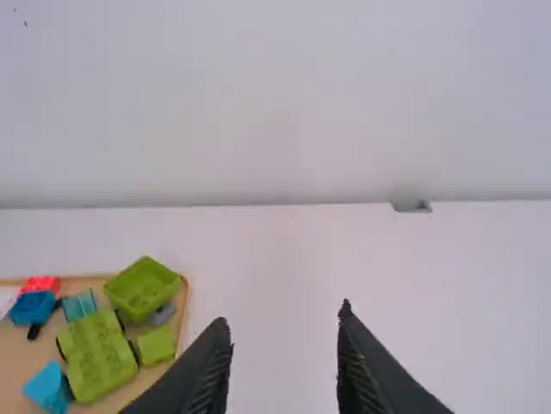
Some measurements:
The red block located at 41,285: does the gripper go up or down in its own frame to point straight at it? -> Down.
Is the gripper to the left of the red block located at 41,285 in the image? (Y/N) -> N.
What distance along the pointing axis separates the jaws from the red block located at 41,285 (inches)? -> About 10.1 in.
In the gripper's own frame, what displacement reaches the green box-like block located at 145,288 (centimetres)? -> Left by 16.4 cm / down by 18.6 cm / forward by 24.6 cm.
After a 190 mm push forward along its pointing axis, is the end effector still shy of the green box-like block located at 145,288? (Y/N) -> Y.
